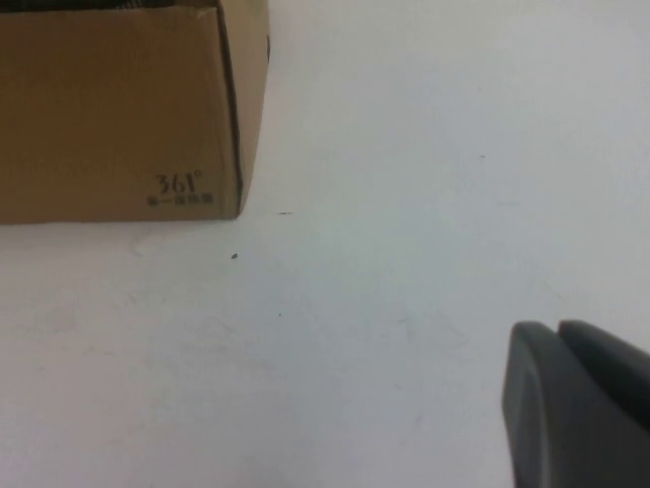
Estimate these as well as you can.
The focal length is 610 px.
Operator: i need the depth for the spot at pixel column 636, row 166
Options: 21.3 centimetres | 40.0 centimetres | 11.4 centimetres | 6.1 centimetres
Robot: 40.0 centimetres
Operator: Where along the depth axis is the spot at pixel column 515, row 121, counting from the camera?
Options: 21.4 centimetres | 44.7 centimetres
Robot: 44.7 centimetres
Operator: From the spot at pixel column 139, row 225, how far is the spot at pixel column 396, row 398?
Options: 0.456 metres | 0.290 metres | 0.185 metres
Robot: 0.185 metres
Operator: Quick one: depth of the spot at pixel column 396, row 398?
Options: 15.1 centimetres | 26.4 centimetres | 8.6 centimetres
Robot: 26.4 centimetres
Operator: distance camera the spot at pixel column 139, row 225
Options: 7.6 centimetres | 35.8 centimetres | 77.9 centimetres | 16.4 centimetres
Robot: 35.8 centimetres
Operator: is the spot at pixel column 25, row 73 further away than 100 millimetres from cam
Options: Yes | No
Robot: Yes
